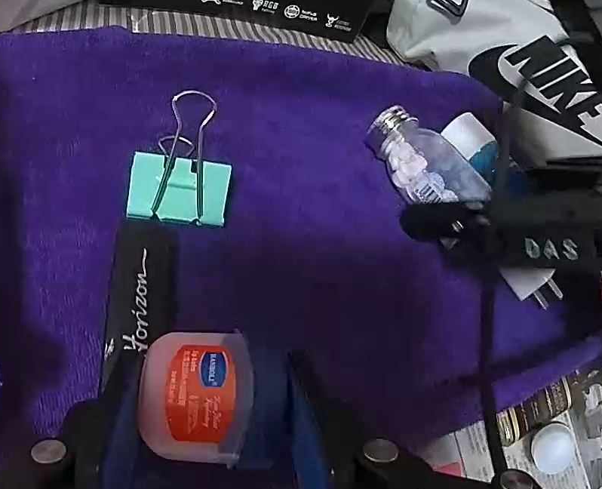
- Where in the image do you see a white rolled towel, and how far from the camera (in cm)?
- There isn't a white rolled towel in this view.
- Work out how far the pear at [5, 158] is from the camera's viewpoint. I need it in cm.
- I don't see the pear anywhere in the frame.
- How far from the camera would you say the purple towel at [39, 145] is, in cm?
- approximately 17.9 cm
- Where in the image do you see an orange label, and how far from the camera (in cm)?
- [198, 405], 10.1 cm
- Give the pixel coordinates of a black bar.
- [141, 296]
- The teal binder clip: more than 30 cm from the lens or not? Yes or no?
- no
